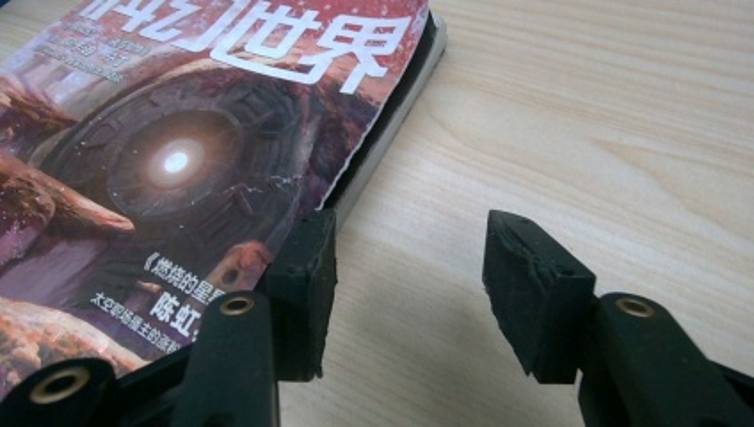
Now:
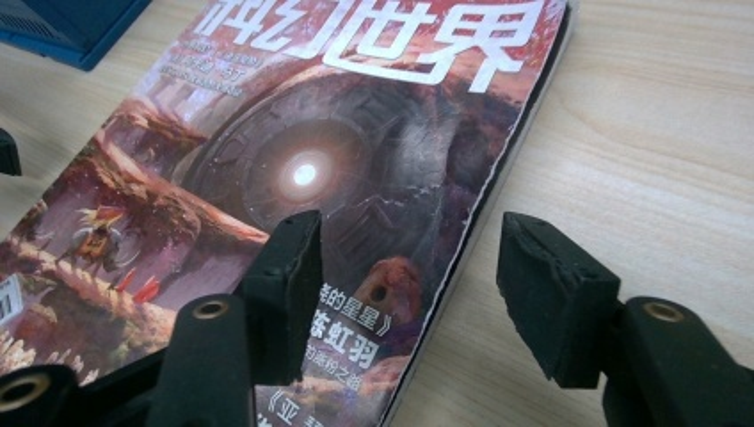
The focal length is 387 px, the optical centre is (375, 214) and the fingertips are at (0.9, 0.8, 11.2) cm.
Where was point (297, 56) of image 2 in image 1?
[185, 48]
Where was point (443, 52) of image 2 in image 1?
[323, 56]
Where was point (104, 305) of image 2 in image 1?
out of view
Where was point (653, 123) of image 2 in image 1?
[500, 133]
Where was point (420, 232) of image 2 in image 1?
[277, 218]
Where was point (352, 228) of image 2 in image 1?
[215, 214]
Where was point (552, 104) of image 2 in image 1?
[420, 111]
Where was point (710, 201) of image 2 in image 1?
[537, 201]
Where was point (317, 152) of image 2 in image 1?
[192, 141]
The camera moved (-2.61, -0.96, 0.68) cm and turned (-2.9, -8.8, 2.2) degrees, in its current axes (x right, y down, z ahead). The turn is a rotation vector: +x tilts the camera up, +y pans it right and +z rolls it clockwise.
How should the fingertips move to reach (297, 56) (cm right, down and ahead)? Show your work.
Match in image 1: (185, 48)
Lens distortion: small
Without the rotation = (185, 48) rotated by (2.9, 8.8, -2.2) degrees = (245, 41)
Disparity in x = 245 - 297 = -52 px
Pixels from centre = 245 - 375 = -130 px
Depth = (focal length × move right - pixels from centre × move ahead) / disparity = (387 × (-2.61) - (-130) × 0.68) / (-52) = (-1010.07 - (-88.4)) / (-52) = -921.67 / (-52) = 17.7 cm
Right of the camera = (x - centre x) × depth / focal length = (297 - 375) × 17.7 / 387 = -3.6 cm
Down from the camera = (y - centre y) × depth / focal length = (56 - 214) × 17.7 / 387 = -7.2 cm
From the fingertips = (right, down, depth) - fingertips = (-3.6, -7.2, 17.7) - (0.9, 0.8, 11.2) = (-4.5, -8.0, 6.5) cm
Would the fingertips close on that exact spot? no
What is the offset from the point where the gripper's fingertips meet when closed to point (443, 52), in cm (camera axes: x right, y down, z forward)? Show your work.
Match in image 1: (323, 56)
Lens distortion: small
Without the rotation = (323, 56) rotated by (2.9, 8.8, -2.2) degrees = (376, 35)
Disparity in x = 376 - 443 = -67 px
Pixels from centre = 376 - 375 = 1 px
Depth = (focal length × move right - pixels from centre × move ahead) / disparity = (387 × (-2.61) - 1 × 0.68) / (-67) = (-1010.07 - 0.68) / (-67) = -1010.75 / (-67) = 15.1 cm
Right of the camera = (x - centre x) × depth / focal length = (443 - 375) × 15.1 / 387 = 2.7 cm
Down from the camera = (y - centre y) × depth / focal length = (52 - 214) × 15.1 / 387 = -6.3 cm
From the fingertips = (right, down, depth) - fingertips = (2.7, -6.3, 15.1) - (0.9, 0.8, 11.2) = (1.8, -7.1, 3.9) cm
Would the fingertips close on that exact spot? no
